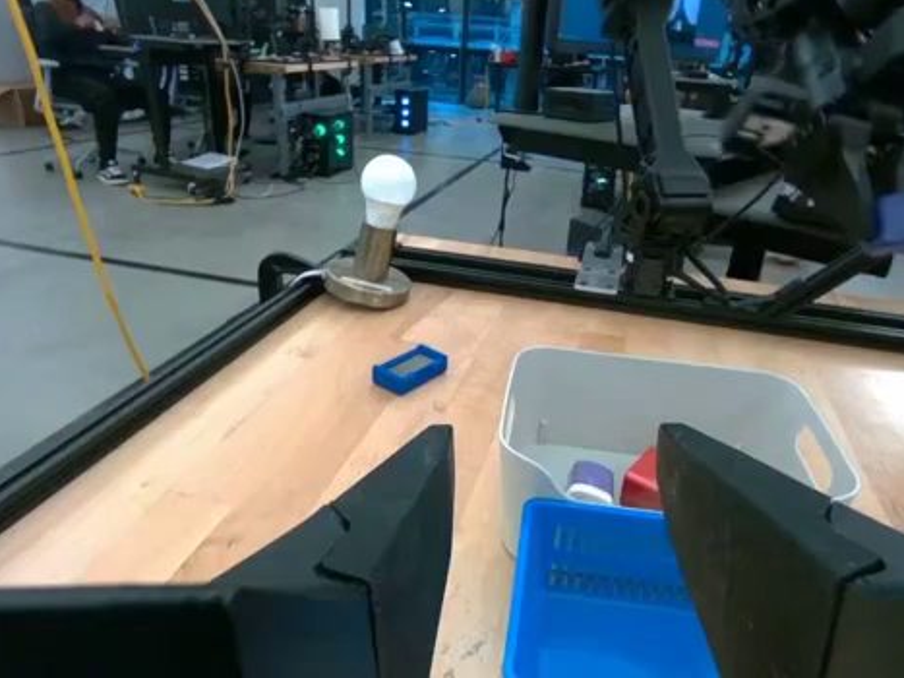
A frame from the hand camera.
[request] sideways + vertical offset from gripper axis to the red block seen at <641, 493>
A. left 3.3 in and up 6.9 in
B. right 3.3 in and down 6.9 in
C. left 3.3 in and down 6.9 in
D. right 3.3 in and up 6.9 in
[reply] B. right 3.3 in and down 6.9 in
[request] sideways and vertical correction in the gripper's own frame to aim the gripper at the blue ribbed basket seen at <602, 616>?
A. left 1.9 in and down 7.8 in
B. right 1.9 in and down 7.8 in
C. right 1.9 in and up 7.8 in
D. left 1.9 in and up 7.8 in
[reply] B. right 1.9 in and down 7.8 in
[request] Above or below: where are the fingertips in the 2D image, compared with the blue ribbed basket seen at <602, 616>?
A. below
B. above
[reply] B. above
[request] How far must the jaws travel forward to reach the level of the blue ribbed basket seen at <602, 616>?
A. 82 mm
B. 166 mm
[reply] B. 166 mm
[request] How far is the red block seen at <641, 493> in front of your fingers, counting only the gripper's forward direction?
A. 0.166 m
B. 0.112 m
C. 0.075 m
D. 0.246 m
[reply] D. 0.246 m
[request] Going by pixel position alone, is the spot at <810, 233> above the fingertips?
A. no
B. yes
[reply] B. yes
